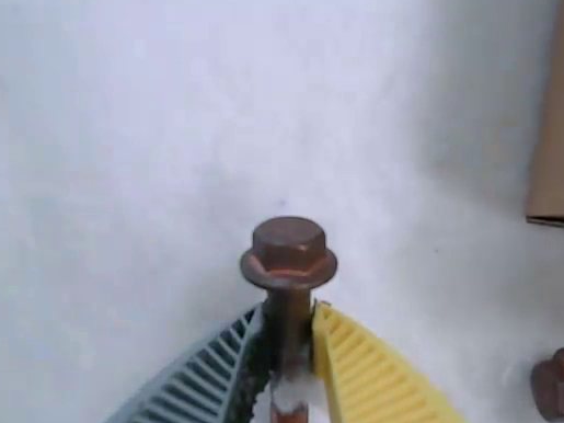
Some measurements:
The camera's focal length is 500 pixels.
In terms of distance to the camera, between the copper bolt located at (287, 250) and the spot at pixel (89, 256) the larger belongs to the spot at pixel (89, 256).
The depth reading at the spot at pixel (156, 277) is 5.4 inches.
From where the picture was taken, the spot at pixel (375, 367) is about 4.0 inches away.
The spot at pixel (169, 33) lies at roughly 5.3 inches from the camera.
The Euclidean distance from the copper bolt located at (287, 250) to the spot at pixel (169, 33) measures 2.8 inches.
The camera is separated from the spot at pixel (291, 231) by 4.2 inches.
